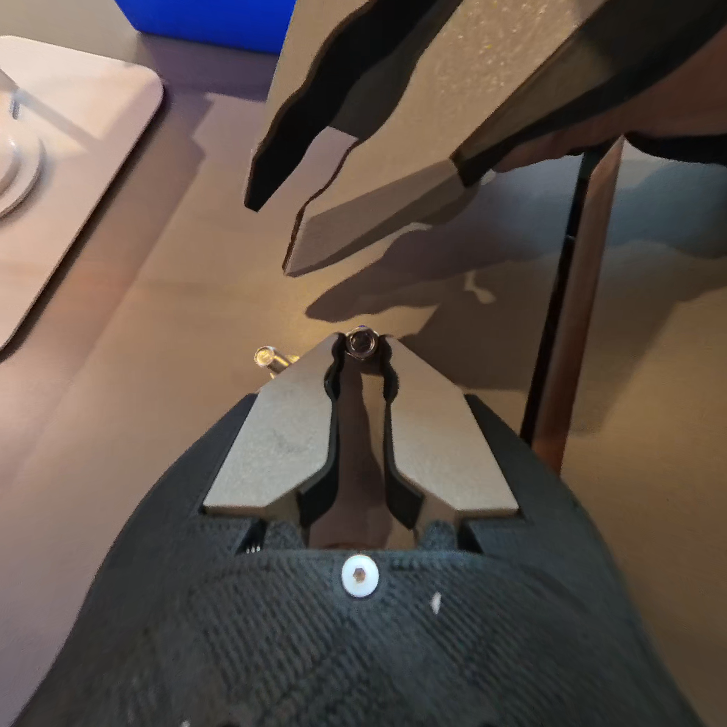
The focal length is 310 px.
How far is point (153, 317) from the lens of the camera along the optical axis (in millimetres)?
170

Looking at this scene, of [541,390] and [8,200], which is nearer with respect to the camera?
[541,390]

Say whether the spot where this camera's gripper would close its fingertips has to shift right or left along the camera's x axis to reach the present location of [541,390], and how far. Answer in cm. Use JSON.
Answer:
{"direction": "right", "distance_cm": 8.9}

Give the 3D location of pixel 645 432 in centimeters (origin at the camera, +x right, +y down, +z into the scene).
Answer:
(13.1, 3.2, 14.2)

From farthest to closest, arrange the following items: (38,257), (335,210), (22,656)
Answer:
1. (38,257)
2. (22,656)
3. (335,210)

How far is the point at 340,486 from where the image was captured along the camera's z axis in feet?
0.473

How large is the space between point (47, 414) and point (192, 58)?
0.252 m

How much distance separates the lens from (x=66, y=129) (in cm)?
20.1

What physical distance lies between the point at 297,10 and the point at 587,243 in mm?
166

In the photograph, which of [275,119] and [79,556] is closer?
[275,119]

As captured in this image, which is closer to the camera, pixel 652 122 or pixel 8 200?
pixel 652 122

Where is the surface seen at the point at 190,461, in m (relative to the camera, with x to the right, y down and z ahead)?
(-0.041, 0.023, 0.073)

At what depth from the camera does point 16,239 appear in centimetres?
18.3

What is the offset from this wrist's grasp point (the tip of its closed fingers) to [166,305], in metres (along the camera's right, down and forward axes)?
(-0.110, -0.018, 0.019)

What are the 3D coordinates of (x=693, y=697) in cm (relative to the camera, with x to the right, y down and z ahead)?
(12.7, 12.9, 11.8)

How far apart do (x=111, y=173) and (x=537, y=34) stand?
238 millimetres

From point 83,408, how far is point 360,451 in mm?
147

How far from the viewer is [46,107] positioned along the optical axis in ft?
0.679

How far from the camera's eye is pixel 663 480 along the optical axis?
0.137 metres

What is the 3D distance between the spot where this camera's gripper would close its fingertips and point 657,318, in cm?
14.9

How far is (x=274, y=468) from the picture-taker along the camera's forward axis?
2.83 inches

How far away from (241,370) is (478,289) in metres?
0.133

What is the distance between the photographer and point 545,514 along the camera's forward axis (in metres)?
0.063

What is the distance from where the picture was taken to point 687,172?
17.2 centimetres

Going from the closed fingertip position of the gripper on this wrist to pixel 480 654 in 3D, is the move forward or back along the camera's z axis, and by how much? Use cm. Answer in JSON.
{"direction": "back", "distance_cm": 11.1}

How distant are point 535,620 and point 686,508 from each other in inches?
5.82

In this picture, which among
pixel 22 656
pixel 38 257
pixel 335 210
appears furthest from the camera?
pixel 38 257
